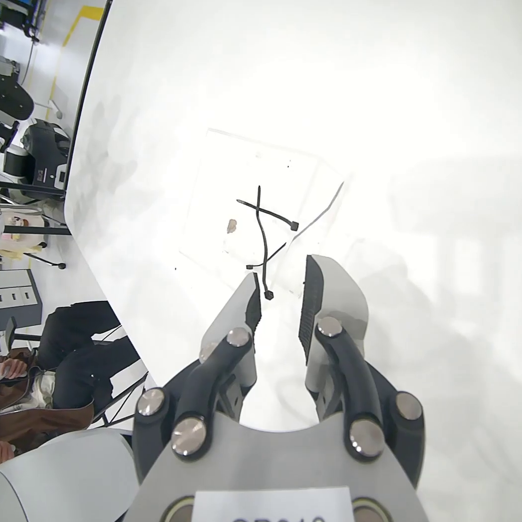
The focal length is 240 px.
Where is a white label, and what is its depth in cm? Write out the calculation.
Location: (328, 506)
Edge pixels: (194, 506), (351, 506)
Span in pixels = 351 - 194 = 157 px
Real span ~ 3.8 cm
Distance from the camera = focal length * real span / span in pixels = 240 * 3.8 / 157 = 5.8 cm
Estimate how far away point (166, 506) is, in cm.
5.7
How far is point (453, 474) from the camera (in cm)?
13.6
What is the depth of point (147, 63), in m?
0.277
